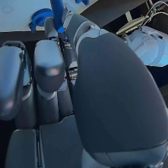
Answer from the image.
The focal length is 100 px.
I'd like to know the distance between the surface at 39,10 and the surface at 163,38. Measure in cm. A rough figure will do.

roughly 38 centimetres

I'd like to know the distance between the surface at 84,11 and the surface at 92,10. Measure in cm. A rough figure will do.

roughly 5 centimetres

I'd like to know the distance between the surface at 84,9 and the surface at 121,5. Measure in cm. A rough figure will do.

roughly 24 centimetres

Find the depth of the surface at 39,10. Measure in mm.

Somewhere near 217 millimetres.

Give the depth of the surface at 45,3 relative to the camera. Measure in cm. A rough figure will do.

Its depth is about 20 centimetres.

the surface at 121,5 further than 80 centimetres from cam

No.

